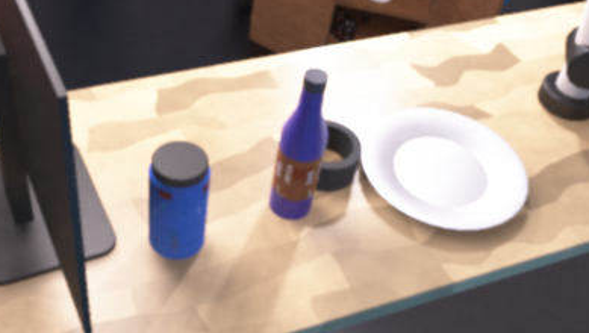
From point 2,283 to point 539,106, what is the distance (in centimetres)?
89.5

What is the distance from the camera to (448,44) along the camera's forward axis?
1.370m

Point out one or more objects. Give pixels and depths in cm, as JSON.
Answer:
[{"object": "jar", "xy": [177, 199], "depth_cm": 85.9}, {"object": "monitor", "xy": [17, 109], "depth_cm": 81.1}, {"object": "bottle", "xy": [300, 150], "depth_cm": 92.9}]

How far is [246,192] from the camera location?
104.8 cm

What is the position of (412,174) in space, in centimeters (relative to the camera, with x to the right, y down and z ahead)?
(17.4, 1.3, 111.5)

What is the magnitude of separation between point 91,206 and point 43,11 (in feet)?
6.359

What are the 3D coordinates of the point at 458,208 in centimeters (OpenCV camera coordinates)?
(23.2, 6.0, 108.0)

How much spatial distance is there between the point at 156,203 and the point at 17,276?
195 millimetres

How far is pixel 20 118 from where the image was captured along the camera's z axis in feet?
2.643

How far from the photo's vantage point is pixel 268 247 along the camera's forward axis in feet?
3.234

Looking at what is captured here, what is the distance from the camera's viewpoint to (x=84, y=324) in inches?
29.19

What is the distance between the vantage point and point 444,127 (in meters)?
1.190

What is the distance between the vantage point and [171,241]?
0.916 metres

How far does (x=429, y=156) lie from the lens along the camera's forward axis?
1148 millimetres
